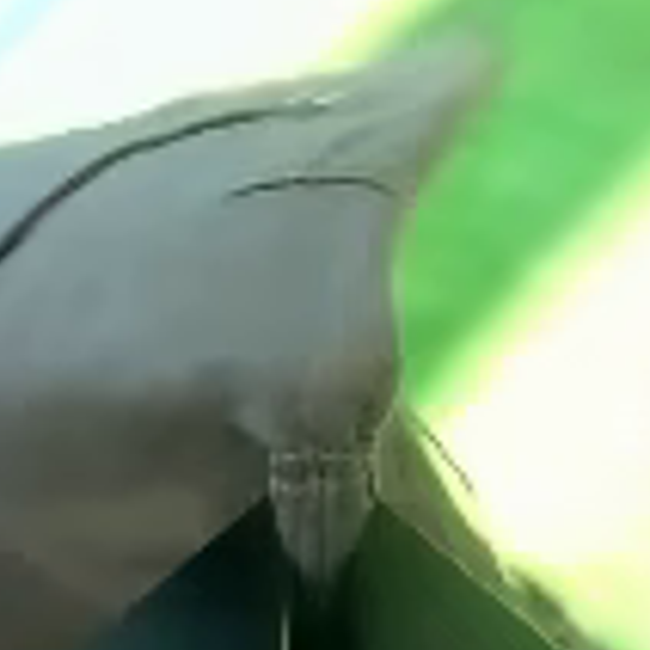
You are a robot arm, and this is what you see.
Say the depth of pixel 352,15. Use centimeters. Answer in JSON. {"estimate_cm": 48.9}
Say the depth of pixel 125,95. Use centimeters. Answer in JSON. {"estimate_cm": 50.1}
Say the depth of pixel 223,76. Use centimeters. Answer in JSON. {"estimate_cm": 49.7}
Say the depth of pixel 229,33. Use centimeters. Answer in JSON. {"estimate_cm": 49.6}
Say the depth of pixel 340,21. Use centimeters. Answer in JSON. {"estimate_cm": 48.9}
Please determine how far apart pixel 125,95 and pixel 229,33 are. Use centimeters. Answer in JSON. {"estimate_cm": 4.2}
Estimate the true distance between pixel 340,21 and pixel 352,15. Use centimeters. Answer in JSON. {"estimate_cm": 0.5}
